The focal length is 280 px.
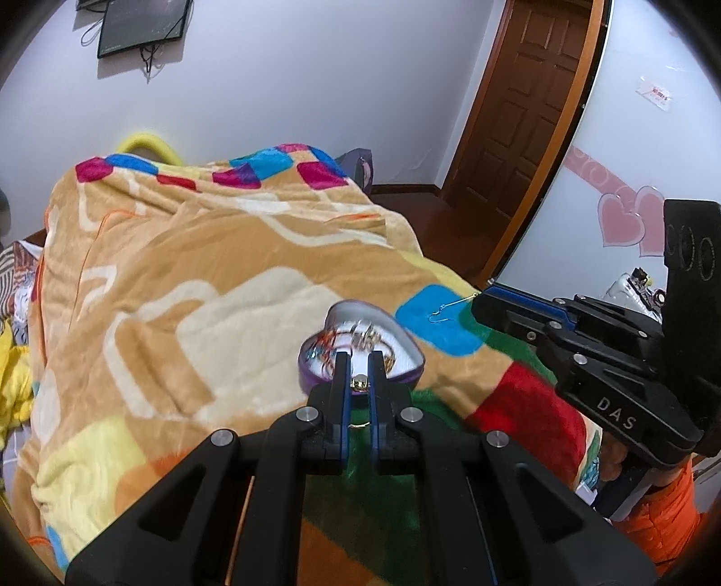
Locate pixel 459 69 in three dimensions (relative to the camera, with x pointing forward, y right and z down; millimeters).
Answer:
(1403, 694, -1562)

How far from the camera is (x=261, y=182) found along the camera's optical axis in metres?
0.62

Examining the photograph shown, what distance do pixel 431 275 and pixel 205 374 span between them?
0.29m

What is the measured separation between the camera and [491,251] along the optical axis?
1.75m

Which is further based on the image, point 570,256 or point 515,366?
point 570,256

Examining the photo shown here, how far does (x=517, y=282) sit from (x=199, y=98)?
1.71 m

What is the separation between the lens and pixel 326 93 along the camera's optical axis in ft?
3.88

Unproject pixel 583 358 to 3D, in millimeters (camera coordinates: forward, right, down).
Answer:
(83, 90, 27)

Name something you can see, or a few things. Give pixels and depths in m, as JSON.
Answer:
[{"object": "brown door", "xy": [522, 117], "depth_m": 1.329}, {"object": "patterned blanket", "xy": [203, 280], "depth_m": 0.260}, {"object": "small gold earring", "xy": [359, 383], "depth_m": 0.130}, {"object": "purple heart-shaped tin", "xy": [405, 355], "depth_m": 0.234}]

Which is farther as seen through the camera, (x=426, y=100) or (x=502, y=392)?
(x=426, y=100)

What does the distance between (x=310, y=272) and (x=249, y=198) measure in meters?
0.37

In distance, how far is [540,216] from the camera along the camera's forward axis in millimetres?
976

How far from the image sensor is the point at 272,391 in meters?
0.21

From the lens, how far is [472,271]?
4.986 ft

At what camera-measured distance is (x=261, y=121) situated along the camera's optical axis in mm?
1124

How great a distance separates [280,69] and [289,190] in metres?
0.90

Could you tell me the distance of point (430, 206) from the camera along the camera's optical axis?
2.01 meters
